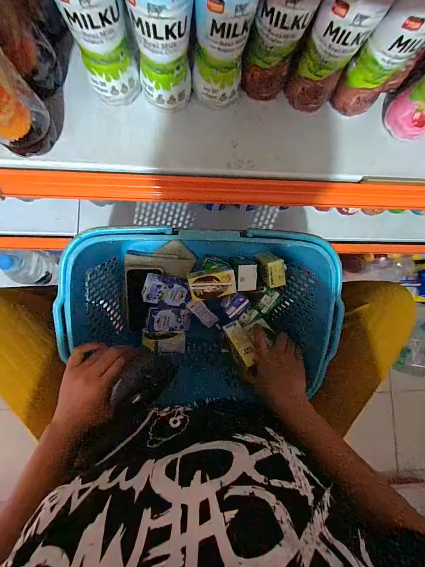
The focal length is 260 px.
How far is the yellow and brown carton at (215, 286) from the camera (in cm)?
49.3
